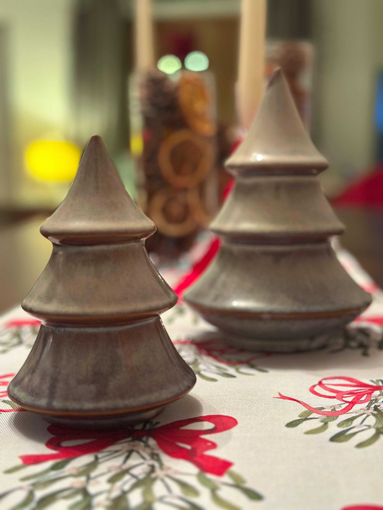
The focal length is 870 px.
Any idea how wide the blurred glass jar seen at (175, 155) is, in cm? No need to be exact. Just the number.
9

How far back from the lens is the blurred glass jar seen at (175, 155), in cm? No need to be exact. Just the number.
89

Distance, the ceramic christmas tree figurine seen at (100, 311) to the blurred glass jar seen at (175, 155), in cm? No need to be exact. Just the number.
48

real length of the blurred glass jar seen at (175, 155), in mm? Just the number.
189

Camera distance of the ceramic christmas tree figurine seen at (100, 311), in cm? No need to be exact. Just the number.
43

